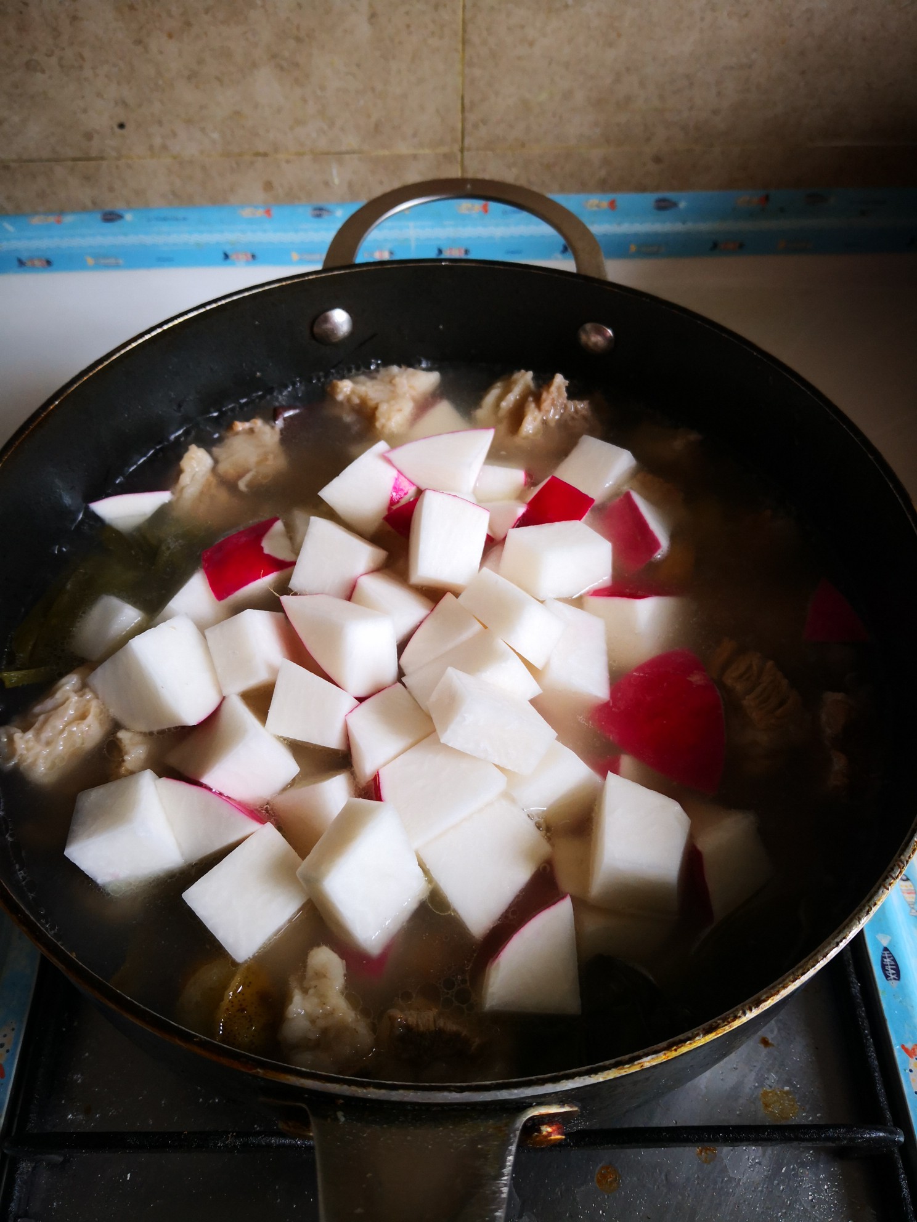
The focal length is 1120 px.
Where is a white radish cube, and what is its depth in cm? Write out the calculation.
Position in the image: (365, 875)
Endpoints: (358, 798), (371, 954)
Size in the image = sqrt((371 - 358)**2 + (954 - 798)**2) = 157 px
Real size ~ 4.8 cm
Depth = focal length * real size / size in the image = 1120 * 4.8 / 157 = 34.2 cm
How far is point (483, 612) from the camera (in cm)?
40.2
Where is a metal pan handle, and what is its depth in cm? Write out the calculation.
Position in the image: (467, 191)
Endpoints: (347, 218), (590, 230)
Size in the image = sqrt((590 - 347)**2 + (230 - 218)**2) = 243 px
Real size ~ 9.8 cm
Depth = focal length * real size / size in the image = 1120 * 9.8 / 243 = 45.2 cm
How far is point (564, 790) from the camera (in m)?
0.375
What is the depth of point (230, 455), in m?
0.476
